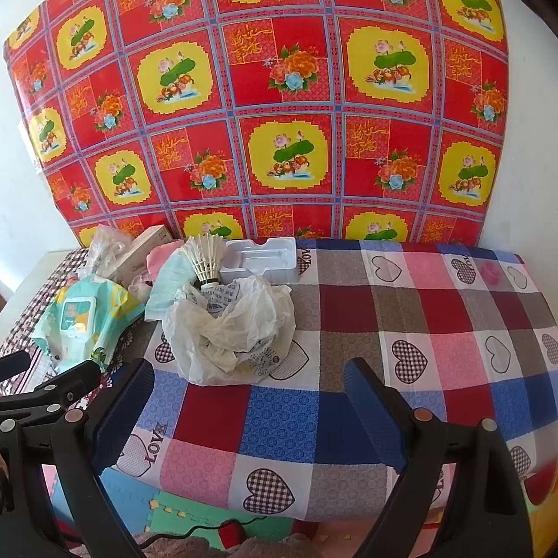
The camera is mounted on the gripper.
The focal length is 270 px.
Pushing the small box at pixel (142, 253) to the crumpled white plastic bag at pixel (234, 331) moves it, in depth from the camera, closer
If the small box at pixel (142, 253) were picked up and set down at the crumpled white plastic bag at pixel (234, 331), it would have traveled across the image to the right.
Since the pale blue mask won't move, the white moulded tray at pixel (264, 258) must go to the left in the image to meet it.
